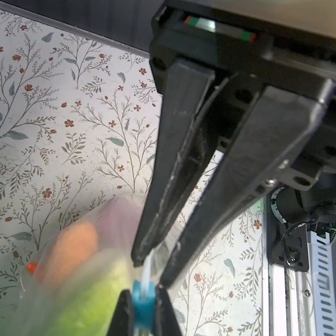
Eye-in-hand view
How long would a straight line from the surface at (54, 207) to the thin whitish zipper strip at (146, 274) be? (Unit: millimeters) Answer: 340 mm.
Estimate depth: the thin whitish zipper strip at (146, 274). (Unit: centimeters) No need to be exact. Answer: 10 cm.
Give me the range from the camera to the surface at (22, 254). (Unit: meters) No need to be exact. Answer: 0.35 m.
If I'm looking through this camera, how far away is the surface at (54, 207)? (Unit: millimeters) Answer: 389 mm.
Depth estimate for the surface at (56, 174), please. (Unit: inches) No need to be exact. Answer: 16 in.
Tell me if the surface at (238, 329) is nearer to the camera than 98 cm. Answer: Yes.
